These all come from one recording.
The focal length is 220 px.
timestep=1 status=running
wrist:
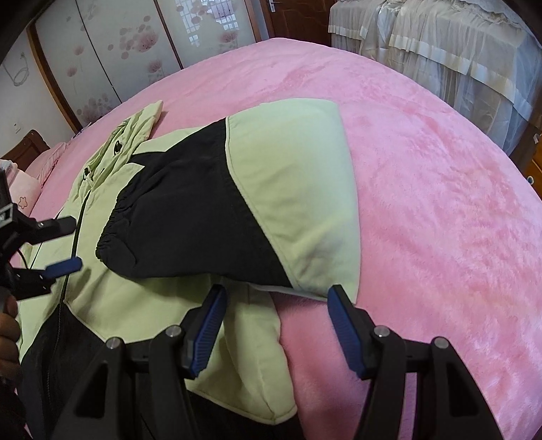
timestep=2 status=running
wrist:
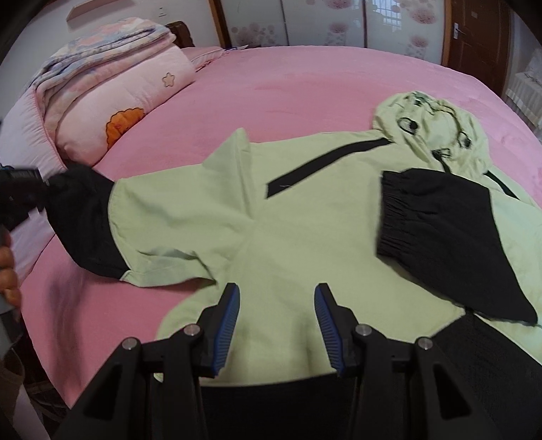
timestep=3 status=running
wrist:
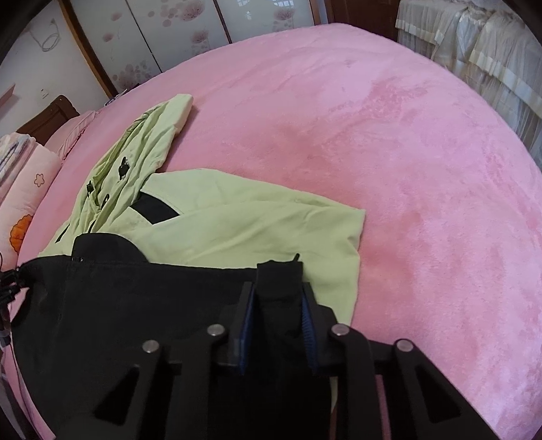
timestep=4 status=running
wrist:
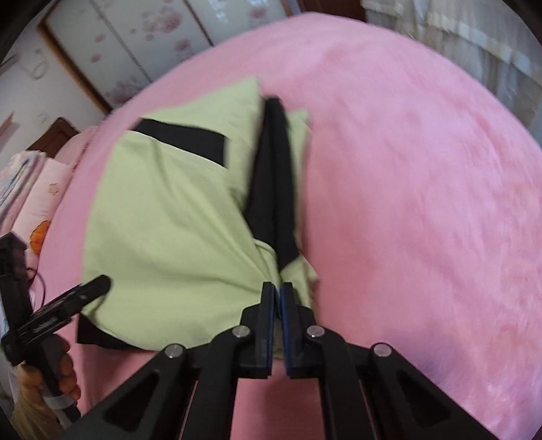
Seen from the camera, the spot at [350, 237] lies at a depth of 13.7 cm.
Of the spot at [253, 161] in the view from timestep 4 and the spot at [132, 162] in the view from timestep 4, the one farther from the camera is the spot at [132, 162] in the view from timestep 4.
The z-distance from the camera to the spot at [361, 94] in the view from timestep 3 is 24.5 cm.
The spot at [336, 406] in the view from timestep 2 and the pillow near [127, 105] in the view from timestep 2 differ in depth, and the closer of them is the spot at [336, 406] in the view from timestep 2.
